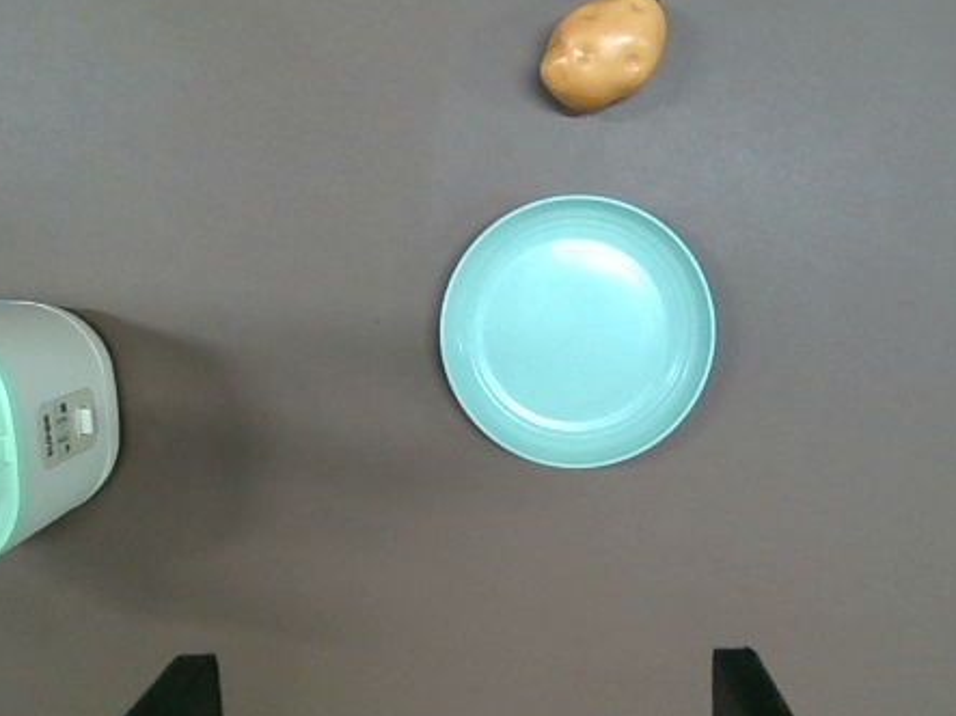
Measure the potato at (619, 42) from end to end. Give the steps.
Actual size ≈ 8.8 cm
Edges: (543, 81), (662, 21)
Apparent size = √((662 − 543)² + (81 − 21)²) = 133 px
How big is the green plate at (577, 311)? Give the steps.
Actual size ≈ 19.8 cm
Edges: (441, 332), (715, 332)
Apparent size = 715 − 441 = 274 px
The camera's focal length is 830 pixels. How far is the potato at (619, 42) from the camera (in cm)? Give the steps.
Depth = focal length × actual size / apparent size = 830 × 8.8 / 133 = 54.9 cm
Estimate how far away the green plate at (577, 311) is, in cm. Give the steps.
Depth = focal length × actual size / apparent size = 830 × 19.8 / 274 = 60.0 cm
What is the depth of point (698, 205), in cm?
61.2
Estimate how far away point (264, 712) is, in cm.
67.1
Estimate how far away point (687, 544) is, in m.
0.647
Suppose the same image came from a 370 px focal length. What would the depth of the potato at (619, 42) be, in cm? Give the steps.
Depth = focal length × actual size / apparent size = 370 × 8.8 / 133 = 24.5 cm
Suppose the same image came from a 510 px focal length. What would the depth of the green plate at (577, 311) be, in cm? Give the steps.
Depth = focal length × actual size / apparent size = 510 × 19.8 / 274 = 36.9 cm
